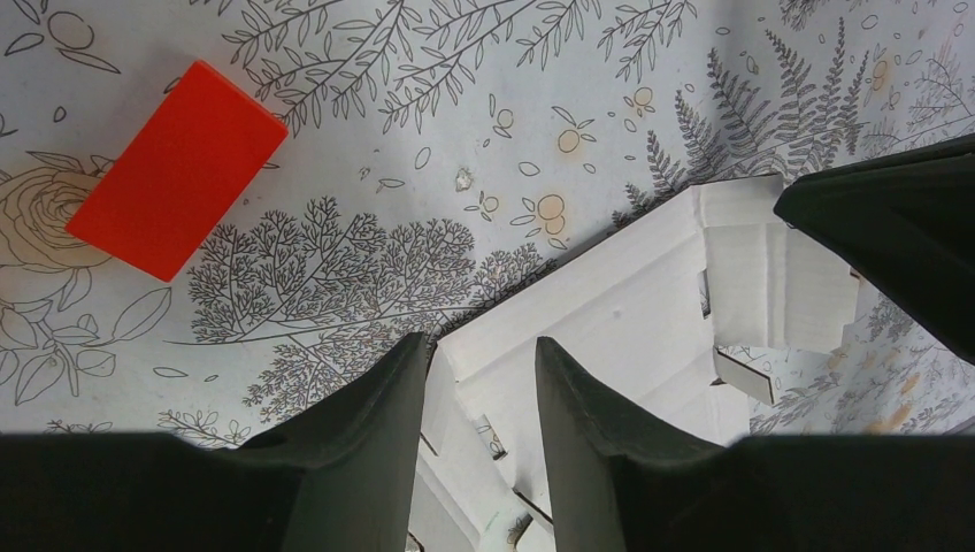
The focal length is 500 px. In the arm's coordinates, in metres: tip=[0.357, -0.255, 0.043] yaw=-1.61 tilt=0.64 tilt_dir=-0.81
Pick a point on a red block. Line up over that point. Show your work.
Red block: pixel (201, 148)
Where the gripper would land: (439, 297)
Offset right in the picture ≈ -0.063 m
Offset up in the picture ≈ 0.060 m
Picture right, in the arm's axes = (cos(yaw), sin(yaw)) = (cos(-1.61), sin(-1.61)) = (-0.039, -0.999)
Picture up, in the arm's axes = (-sin(yaw), cos(yaw)) = (0.999, -0.039)
Move = offset right × picture right + offset up × picture up = -0.063 × (-0.039, -0.999) + 0.060 × (0.999, -0.039) = (0.062, 0.061) m
Goal = tip + move = (0.357, -0.255) + (0.062, 0.061) = (0.419, -0.194) m
Length of the move = √(0.062² + 0.061²) = 0.087 m
Already lined up (within 0.02 m)? 0.087 ≥ 0.02, so no
